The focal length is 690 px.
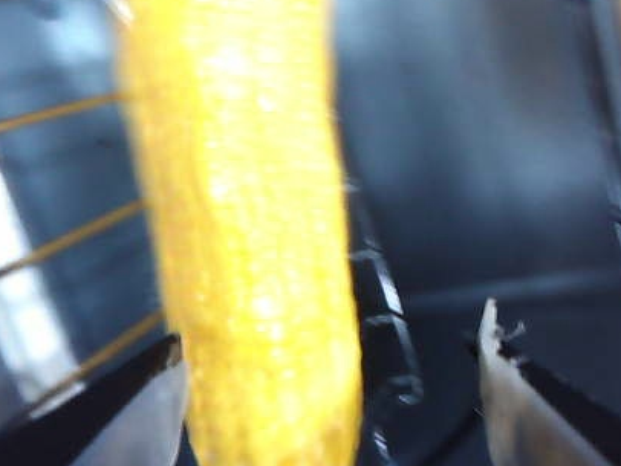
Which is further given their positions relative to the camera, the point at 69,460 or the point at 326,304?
the point at 326,304

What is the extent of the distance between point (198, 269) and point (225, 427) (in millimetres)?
36

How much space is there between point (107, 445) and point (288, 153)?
6.4 cm

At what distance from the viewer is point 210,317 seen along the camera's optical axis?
121 millimetres

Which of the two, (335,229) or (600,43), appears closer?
(335,229)

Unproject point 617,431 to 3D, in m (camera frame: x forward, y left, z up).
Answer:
(0.074, -0.033, -0.022)

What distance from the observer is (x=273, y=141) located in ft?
0.410

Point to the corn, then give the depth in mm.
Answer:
(242, 207), 122 mm

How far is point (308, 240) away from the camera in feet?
0.408

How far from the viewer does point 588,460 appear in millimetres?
72

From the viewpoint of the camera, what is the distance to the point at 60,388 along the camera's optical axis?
20.4 cm

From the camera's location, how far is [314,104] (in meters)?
0.131

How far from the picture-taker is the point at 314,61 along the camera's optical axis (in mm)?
133

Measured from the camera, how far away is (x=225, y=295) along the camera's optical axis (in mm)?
120

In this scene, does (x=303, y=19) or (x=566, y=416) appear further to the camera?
(x=303, y=19)

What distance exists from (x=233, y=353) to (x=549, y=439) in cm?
5.6

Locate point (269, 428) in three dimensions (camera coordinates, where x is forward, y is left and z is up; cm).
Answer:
(11.5, 0.7, -3.2)

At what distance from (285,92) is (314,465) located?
0.219ft
